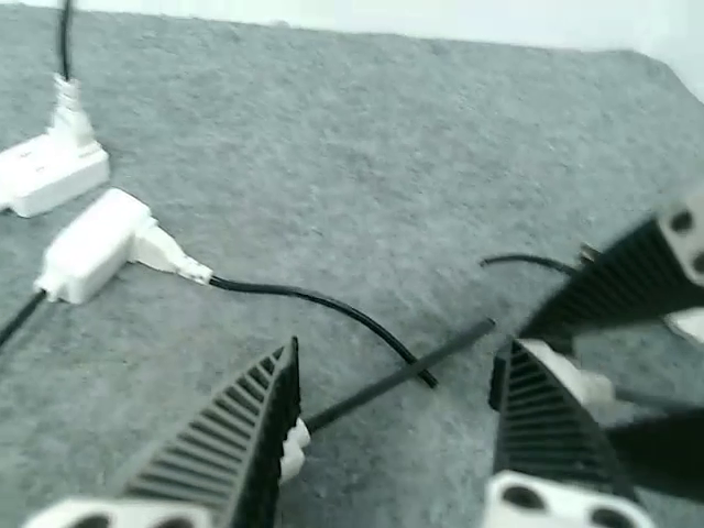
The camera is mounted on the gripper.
**Question:** depth of point x=438, y=229
Reply in plain English.
**Answer:** It's roughly 31.8 cm from the lens.

**Question:** depth of point x=695, y=369
Reply in plain English.
**Answer:** It's roughly 29.7 cm from the lens.

**Question:** depth of point x=678, y=245
Reply in plain English.
**Answer:** It's roughly 11.4 cm from the lens.

**Question:** depth of point x=134, y=295
Reply in plain English.
**Answer:** It's roughly 22.9 cm from the lens.

